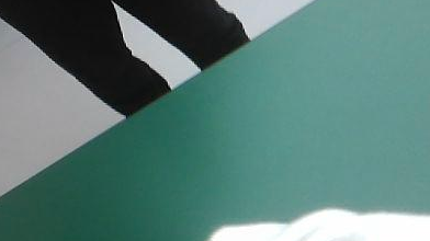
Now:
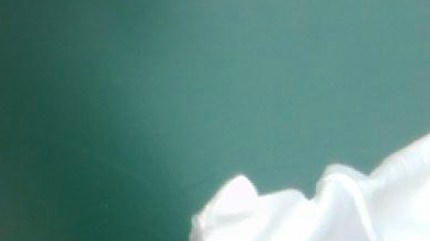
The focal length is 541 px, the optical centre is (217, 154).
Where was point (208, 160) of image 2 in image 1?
out of view
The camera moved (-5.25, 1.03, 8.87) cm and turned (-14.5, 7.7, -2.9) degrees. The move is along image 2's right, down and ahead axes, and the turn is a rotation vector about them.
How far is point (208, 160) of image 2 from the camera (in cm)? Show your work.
Match in image 1: out of view, so can't triangulate
Depth by eye: about 44.9 cm
